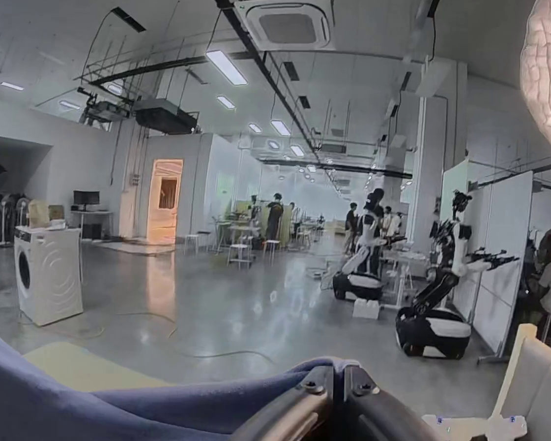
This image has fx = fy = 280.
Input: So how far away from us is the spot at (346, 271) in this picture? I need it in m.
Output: 3.81 m
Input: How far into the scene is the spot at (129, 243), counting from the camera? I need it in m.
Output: 6.72 m
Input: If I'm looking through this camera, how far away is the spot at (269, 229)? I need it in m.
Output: 6.67 m
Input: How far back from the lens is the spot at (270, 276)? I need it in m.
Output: 4.89 m
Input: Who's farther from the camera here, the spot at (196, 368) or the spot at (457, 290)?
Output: the spot at (457, 290)
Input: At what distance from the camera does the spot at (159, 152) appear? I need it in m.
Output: 7.39 m
